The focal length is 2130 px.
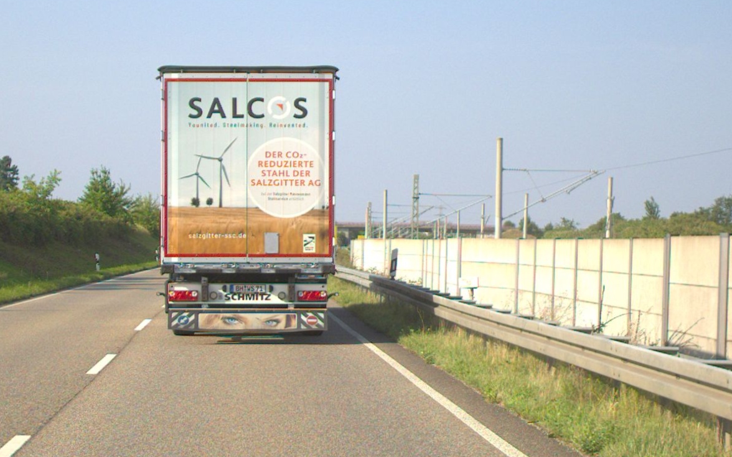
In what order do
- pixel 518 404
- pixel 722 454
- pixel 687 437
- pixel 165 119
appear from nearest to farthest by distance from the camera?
1. pixel 722 454
2. pixel 687 437
3. pixel 518 404
4. pixel 165 119

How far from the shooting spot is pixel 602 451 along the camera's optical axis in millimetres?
14795

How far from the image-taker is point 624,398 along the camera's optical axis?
1837 cm

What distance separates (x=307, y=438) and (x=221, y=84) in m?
14.2

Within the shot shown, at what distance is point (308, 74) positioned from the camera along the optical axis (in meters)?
30.5

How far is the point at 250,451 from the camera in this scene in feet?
51.3

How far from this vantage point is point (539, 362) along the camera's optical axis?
22.7 meters

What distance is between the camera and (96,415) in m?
18.6

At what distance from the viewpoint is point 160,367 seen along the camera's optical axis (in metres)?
26.3

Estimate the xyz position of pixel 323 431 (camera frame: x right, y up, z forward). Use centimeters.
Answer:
(-34, -164, 1731)

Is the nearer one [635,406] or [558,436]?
[558,436]

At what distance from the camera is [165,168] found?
29.9 metres

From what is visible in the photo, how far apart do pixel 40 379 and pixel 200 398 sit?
3347 mm

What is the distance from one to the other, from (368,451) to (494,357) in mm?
10715

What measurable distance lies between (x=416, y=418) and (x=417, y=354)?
10263mm

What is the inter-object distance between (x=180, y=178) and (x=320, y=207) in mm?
2031

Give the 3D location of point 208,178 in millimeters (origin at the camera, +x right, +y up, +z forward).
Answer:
(-2235, 702, 30187)

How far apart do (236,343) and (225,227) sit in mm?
2112

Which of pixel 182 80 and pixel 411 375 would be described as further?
pixel 182 80

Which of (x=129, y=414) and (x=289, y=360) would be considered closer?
(x=129, y=414)

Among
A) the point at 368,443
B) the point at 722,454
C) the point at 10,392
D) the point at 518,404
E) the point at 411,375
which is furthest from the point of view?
the point at 411,375

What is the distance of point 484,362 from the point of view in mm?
24787

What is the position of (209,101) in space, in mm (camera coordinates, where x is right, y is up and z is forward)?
(-2215, 1790, 30152)
